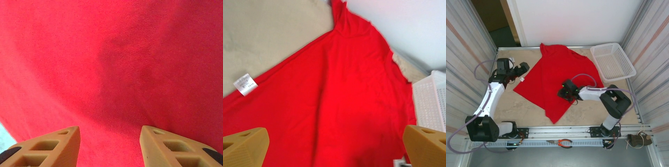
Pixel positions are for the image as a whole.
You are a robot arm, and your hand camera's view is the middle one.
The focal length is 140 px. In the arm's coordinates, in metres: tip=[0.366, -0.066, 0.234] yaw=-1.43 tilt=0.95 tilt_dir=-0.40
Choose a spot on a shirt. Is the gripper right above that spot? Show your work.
Shirt: pixel (348, 90)
Where the gripper would land: (268, 128)
Gap right in the image ~ 0.200 m
Gap up in the image ~ 0.105 m
Image right, in the arm's axes = (cos(yaw), sin(yaw)) = (cos(-1.43), sin(-1.43)) = (0.140, -0.990)
Image up, in the arm's axes = (-sin(yaw), cos(yaw)) = (0.990, 0.140)
Move = gap right * image right + gap up * image up = 0.200 * (0.140, -0.990) + 0.105 * (0.990, 0.140) = (0.132, -0.183) m
New position = tip + move = (0.366, -0.066) + (0.132, -0.183) = (0.498, -0.249) m
Distance to move = sqrt(0.132**2 + (-0.183)**2) = 0.226 m
Lined up (within 0.02 m)? 0.226 >= 0.02, so no
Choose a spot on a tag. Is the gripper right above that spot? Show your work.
Tag: pixel (245, 84)
Where the gripper would land: (268, 128)
Gap right in the image ~ -0.054 m
Gap up in the image ~ 0.078 m
Image right, in the arm's axes = (cos(yaw), sin(yaw)) = (cos(-1.43), sin(-1.43)) = (0.140, -0.990)
Image up, in the arm's axes = (-sin(yaw), cos(yaw)) = (0.990, 0.140)
Move = gap right * image right + gap up * image up = -0.054 * (0.140, -0.990) + 0.078 * (0.990, 0.140) = (0.070, 0.064) m
New position = tip + move = (0.366, -0.066) + (0.070, 0.064) = (0.436, -0.002) m
Distance to move = sqrt(0.070**2 + 0.064**2) = 0.095 m
Lined up (within 0.02 m)? 0.095 >= 0.02, so no
